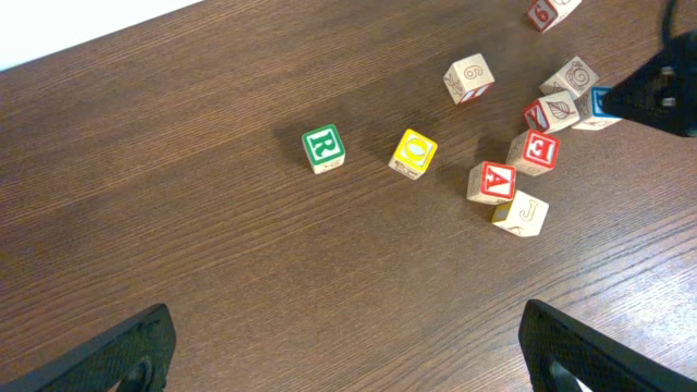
**Question:** Looking at this photo, what's the depth of the spot at x=429, y=176? Answer in a sentence.
**Answer:** In camera coordinates, the spot at x=429, y=176 has a depth of 33.2 centimetres.

**Question:** The spot at x=517, y=203 is how far from the spot at x=429, y=176? Answer in a sentence.
**Answer:** Measured in 3D, the distance from the spot at x=429, y=176 to the spot at x=517, y=203 is 7.9 centimetres.

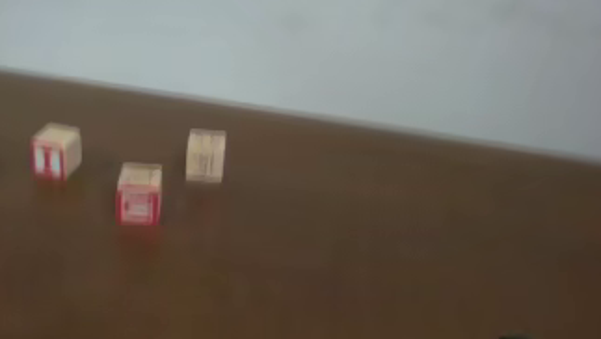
**Question:** Looking at this photo, what's the depth of the spot at x=267, y=332? Answer in a sentence.
**Answer:** In camera coordinates, the spot at x=267, y=332 has a depth of 35.9 centimetres.

**Question:** The spot at x=270, y=263 is how far from the spot at x=99, y=278? Answer in a sentence.
**Answer:** Measured in 3D, the distance from the spot at x=99, y=278 to the spot at x=270, y=263 is 11.5 centimetres.

